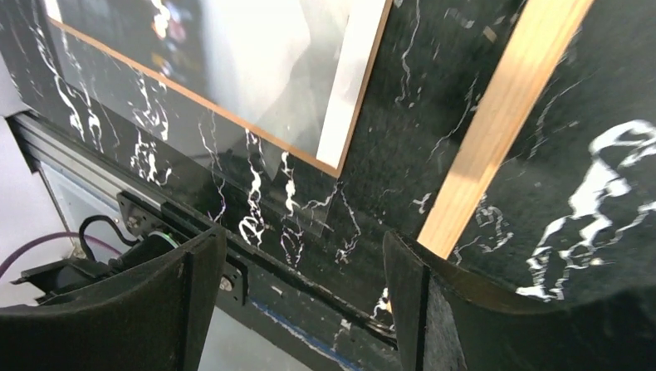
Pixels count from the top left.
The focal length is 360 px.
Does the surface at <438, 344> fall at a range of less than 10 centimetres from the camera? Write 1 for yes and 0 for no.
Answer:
1
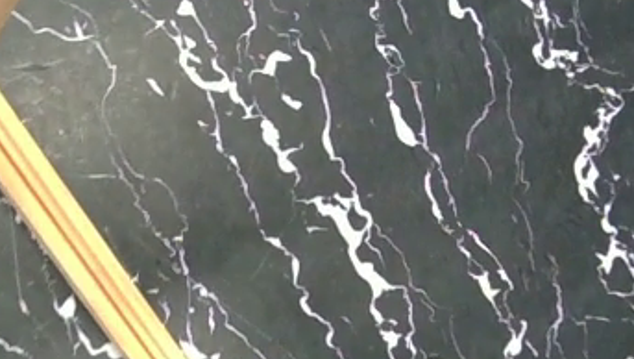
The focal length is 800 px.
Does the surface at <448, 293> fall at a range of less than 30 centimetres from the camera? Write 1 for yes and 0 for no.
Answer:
0
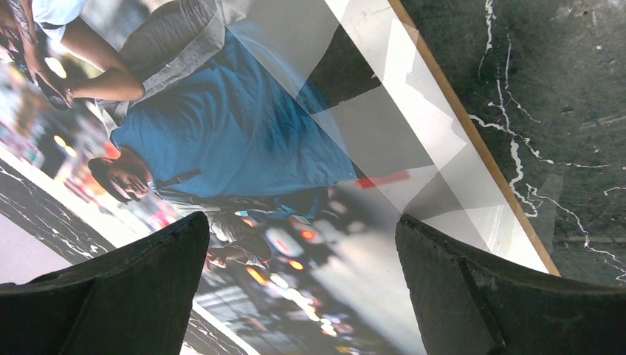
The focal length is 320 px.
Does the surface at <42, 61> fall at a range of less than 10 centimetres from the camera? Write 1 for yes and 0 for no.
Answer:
0
